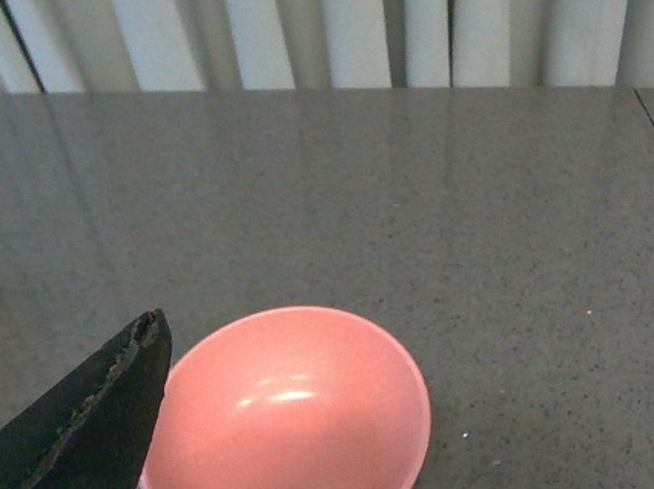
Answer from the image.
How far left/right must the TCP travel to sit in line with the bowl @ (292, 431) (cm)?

left 4 cm

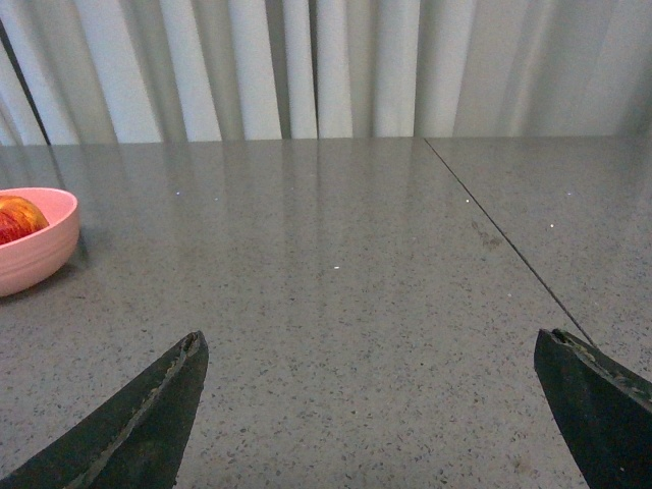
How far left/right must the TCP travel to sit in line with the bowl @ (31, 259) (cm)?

left 23 cm

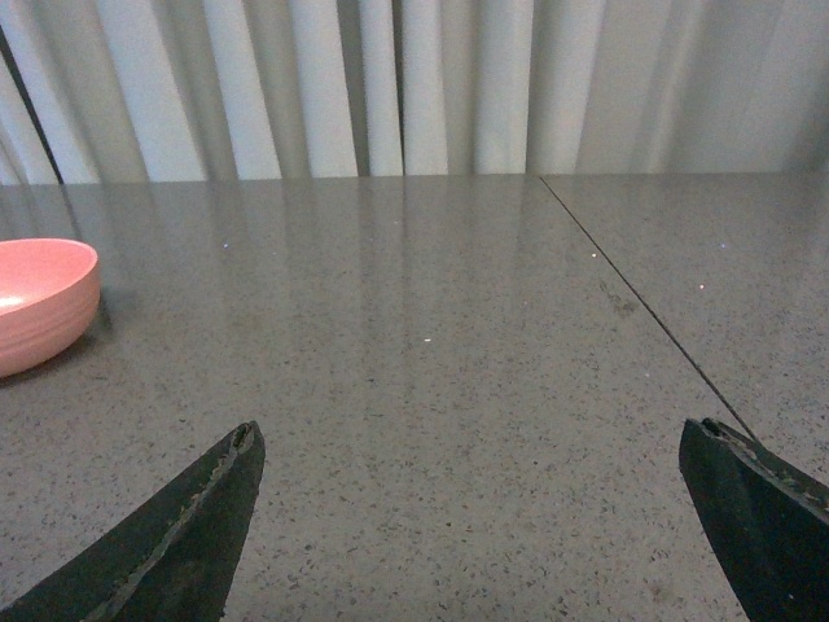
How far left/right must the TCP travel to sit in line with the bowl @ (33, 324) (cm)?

left 23 cm

